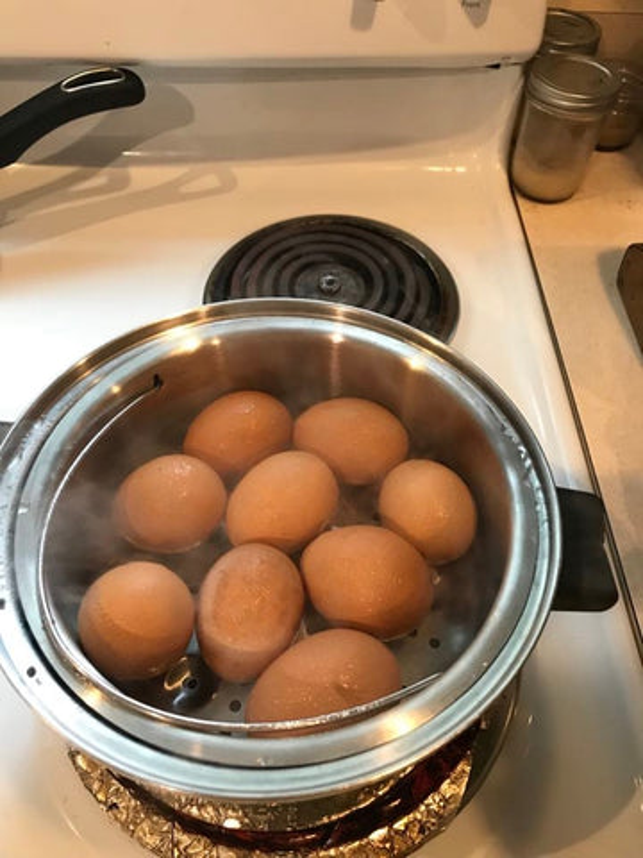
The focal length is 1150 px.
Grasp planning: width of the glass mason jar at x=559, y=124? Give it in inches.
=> 2.5
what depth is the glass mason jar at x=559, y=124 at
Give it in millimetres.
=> 932
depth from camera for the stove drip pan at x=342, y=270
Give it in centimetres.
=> 88.9
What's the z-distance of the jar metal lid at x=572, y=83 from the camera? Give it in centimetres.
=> 92.9
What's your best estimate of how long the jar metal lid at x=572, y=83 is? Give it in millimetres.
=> 72
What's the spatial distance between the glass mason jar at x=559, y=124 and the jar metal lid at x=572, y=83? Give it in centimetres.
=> 3.4
